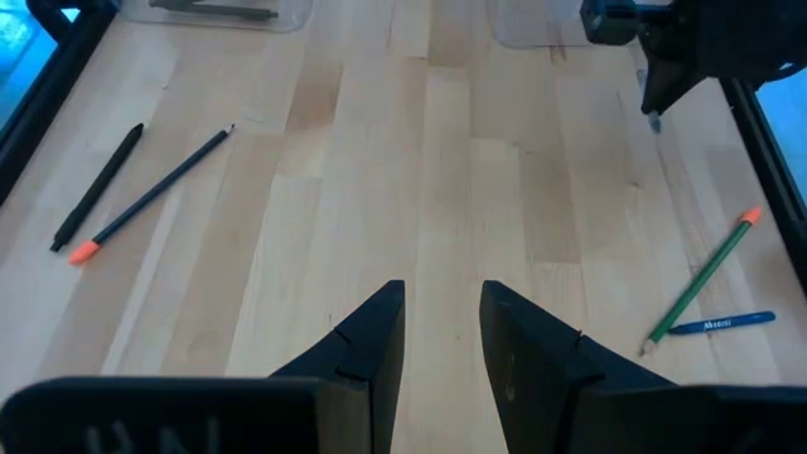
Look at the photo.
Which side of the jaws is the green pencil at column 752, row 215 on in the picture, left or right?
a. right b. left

a

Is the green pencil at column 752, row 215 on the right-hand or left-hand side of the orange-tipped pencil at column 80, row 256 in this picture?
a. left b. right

b

